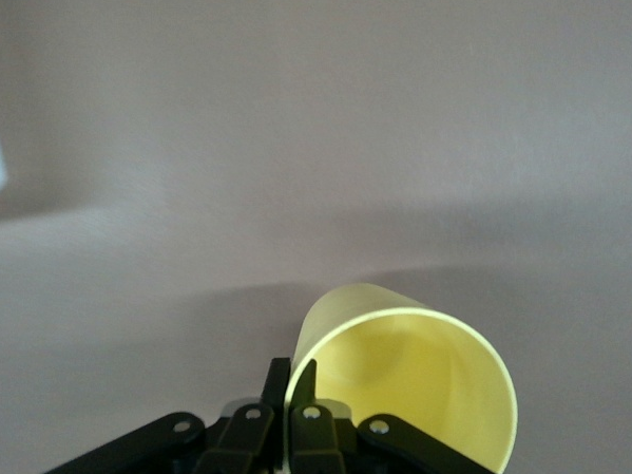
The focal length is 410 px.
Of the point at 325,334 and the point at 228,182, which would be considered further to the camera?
the point at 228,182

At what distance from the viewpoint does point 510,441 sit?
0.477 ft

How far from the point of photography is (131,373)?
0.823 ft

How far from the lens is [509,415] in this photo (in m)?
0.148

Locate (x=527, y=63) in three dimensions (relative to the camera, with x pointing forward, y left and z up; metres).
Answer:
(0.256, -0.132, 0.109)

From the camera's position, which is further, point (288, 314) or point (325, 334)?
point (288, 314)

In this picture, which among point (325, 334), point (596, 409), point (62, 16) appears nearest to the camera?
point (325, 334)

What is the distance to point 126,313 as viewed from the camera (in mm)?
249

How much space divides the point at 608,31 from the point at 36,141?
0.357 meters

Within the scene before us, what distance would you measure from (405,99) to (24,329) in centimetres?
27.2

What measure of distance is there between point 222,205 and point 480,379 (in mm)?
169

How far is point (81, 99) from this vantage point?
0.791 feet

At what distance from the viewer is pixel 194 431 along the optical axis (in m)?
0.108

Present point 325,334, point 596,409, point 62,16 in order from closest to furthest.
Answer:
point 325,334, point 62,16, point 596,409

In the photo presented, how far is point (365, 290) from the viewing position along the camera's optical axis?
0.723ft

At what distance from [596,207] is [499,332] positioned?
103mm

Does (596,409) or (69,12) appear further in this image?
(596,409)

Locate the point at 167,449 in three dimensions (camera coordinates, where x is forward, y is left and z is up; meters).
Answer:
(0.101, 0.037, -0.053)

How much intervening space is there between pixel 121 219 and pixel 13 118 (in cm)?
8.4

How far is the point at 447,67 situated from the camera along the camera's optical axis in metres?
0.253

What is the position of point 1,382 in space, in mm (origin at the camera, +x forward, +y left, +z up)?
(246, 192, -89)

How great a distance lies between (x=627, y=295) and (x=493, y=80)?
16.7 cm

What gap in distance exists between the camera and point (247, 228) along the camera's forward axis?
25.1 centimetres
